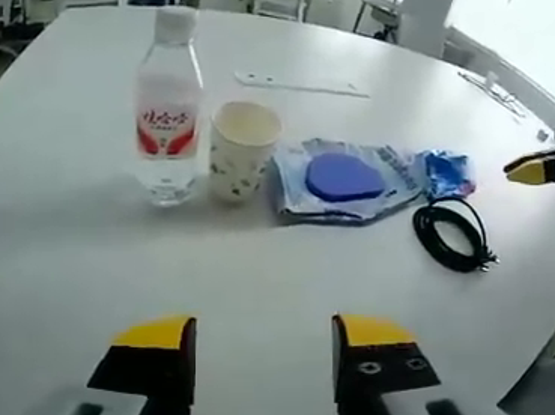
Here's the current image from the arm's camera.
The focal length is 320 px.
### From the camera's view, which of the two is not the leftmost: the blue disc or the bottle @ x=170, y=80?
The blue disc

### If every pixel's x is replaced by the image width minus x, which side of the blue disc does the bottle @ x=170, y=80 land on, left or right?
Right

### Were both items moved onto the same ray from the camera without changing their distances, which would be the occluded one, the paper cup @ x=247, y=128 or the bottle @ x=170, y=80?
The paper cup

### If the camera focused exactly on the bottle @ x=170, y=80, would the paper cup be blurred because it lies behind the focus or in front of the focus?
Behind the focus

